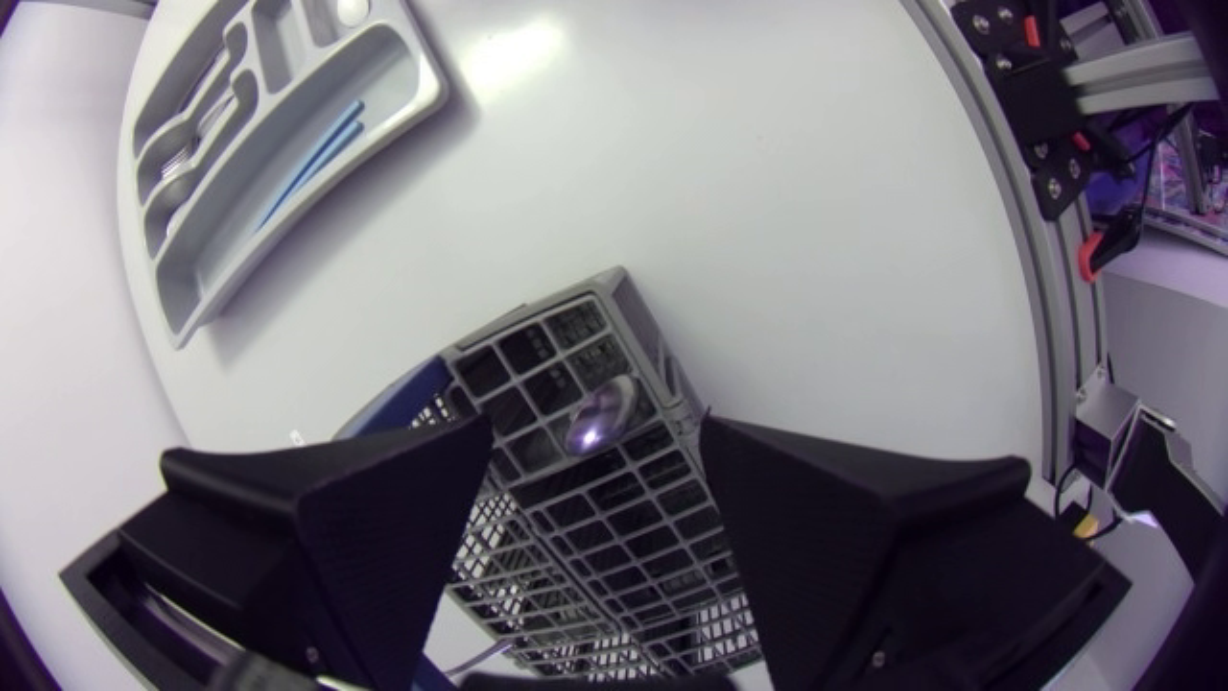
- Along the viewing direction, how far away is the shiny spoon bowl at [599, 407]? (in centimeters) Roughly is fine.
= 13
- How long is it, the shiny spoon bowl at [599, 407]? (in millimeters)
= 30
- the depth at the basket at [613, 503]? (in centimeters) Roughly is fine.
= 16
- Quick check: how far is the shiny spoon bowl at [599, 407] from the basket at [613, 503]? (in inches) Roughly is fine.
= 2
